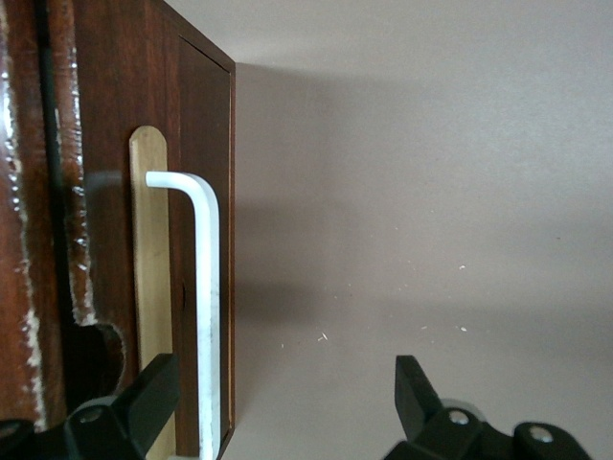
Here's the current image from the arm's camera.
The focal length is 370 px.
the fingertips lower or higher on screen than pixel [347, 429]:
higher
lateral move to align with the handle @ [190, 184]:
left 5 centimeters
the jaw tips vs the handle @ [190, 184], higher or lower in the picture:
lower
